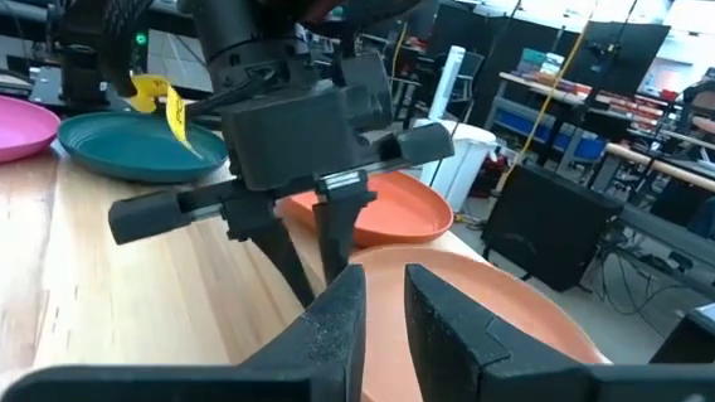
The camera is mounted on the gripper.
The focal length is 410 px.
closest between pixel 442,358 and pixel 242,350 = Pixel 442,358.
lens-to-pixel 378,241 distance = 360 millimeters.
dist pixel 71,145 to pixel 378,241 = 368 millimeters.
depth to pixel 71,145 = 451 millimeters.
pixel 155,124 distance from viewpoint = 585 millimeters.
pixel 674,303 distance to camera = 2531 millimeters.
